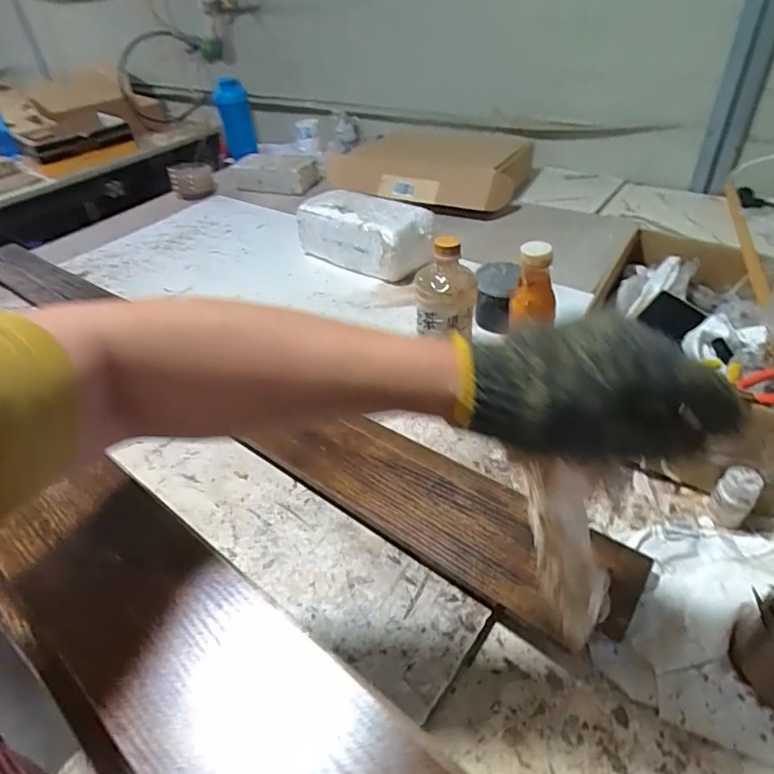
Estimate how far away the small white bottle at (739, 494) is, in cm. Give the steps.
Opposite edges: (750, 468), (718, 526)
Real span ≈ 6.5 cm
Apparent span = √((750 − 718)² + (526 − 468)²) = 66 px
Focal length ≈ 520 px
Distance = focal length × real span ÷ apparent span = 520 × 6.5 ÷ 66 = 51.2 cm
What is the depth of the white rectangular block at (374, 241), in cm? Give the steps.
Opposite edges: (296, 217), (432, 249)
Real span ≈ 25.4 cm
Apparent span = √((432 − 296)² + (249 − 217)²) = 140 px
Distance = focal length × real span ÷ apparent span = 520 × 25.4 ÷ 140 = 94.3 cm
